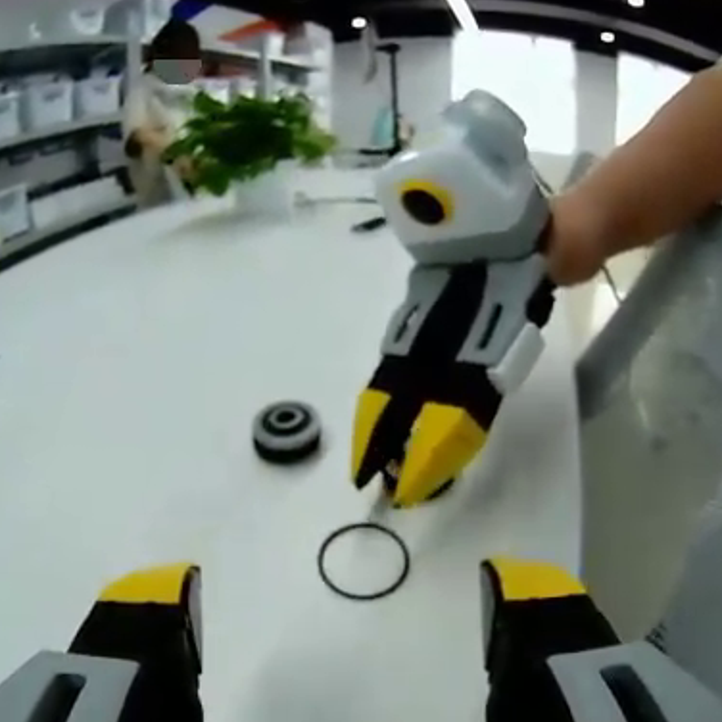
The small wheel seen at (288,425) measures 41 millimeters across.
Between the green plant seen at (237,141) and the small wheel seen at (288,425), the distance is 714 millimeters.
